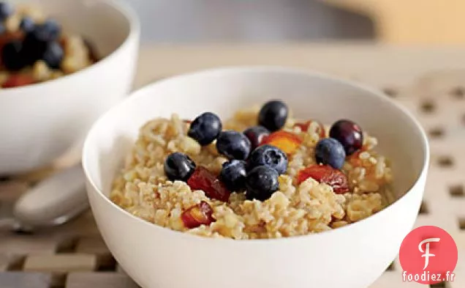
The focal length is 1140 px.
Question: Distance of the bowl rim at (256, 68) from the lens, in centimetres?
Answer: Maybe 53 cm.

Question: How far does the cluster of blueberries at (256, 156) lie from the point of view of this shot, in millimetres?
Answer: 449 mm.

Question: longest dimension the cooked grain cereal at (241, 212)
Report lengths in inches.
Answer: I'd put the cooked grain cereal at (241, 212) at 4 in.

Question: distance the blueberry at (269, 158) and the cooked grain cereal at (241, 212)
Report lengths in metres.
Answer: That's roughly 0.03 m.

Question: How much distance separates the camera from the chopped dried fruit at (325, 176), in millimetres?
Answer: Roughly 449 mm.

